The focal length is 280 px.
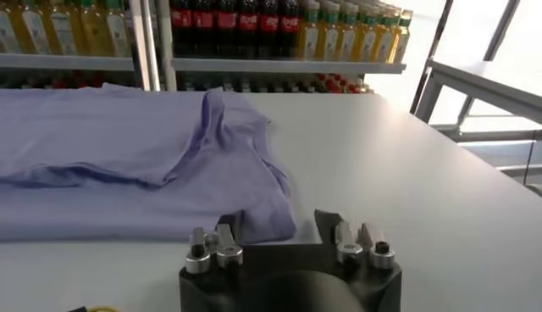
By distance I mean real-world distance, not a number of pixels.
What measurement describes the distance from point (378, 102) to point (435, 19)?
1.513 meters

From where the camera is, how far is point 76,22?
2.711 feet

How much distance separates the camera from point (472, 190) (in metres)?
0.296

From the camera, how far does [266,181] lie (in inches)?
10.32

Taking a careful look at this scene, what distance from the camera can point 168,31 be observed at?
872mm

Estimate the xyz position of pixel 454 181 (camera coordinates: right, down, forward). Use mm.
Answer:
(199, 24, 308)

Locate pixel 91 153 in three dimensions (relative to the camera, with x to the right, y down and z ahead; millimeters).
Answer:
(-191, -6, 290)

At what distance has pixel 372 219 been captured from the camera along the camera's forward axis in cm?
24.6

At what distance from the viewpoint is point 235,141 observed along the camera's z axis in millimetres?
318

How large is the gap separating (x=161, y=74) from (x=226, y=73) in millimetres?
347

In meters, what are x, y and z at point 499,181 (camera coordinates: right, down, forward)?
(0.254, 0.024, 0.314)

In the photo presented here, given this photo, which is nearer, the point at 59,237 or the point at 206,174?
the point at 59,237

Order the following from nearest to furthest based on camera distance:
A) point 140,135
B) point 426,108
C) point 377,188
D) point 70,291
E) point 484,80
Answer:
1. point 70,291
2. point 377,188
3. point 140,135
4. point 484,80
5. point 426,108

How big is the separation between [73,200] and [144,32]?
2.219 feet

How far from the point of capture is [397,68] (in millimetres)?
1095

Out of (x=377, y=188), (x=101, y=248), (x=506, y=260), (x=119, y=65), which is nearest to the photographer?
(x=101, y=248)

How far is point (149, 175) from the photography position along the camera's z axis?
25.4 cm

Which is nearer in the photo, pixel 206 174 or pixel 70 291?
pixel 70 291

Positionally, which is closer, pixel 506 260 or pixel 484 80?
pixel 506 260

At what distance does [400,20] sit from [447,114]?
1473 mm

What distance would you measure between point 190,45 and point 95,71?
1.419ft

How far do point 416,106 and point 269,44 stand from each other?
24.27 inches

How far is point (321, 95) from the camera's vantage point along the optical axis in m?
0.508
